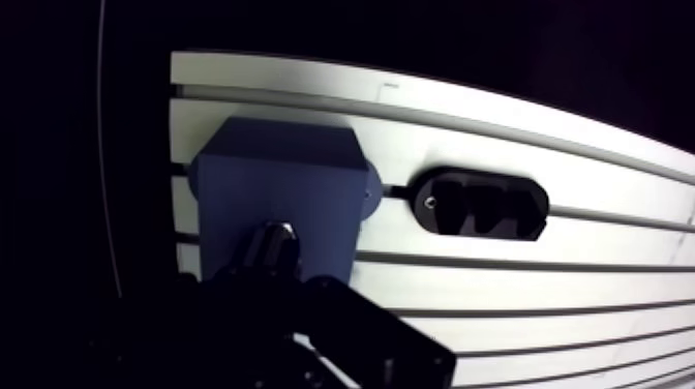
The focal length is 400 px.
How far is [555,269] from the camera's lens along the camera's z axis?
298 mm

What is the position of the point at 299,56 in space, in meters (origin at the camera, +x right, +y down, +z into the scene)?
(-0.025, -0.085, 0.214)

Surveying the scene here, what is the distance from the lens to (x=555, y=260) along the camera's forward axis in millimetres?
290

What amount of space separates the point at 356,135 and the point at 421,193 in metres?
0.06

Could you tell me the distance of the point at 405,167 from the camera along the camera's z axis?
246 mm

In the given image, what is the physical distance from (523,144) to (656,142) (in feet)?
0.46

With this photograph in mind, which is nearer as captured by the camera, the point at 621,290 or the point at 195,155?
the point at 195,155

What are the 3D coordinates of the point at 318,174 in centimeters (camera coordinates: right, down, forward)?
(-1.1, -1.3, 16.9)

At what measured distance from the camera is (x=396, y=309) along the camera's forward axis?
30.2 cm

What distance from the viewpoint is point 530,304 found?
1.015ft

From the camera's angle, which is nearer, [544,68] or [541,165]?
[544,68]

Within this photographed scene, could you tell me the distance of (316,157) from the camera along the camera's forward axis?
17.7cm

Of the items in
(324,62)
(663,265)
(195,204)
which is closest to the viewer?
(324,62)

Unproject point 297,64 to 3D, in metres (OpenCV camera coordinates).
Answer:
(-0.026, -0.079, 0.214)

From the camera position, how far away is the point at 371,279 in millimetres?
282

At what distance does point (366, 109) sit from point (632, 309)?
36.3 cm

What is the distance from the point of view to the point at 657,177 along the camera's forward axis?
0.26 metres

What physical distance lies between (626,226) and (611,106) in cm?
11.4

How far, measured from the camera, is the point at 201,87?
0.22 metres

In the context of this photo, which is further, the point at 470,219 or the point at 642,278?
the point at 642,278

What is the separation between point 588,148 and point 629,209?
0.08 m

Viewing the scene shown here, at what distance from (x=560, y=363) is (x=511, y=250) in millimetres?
188

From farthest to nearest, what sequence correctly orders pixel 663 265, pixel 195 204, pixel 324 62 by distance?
pixel 663 265
pixel 195 204
pixel 324 62
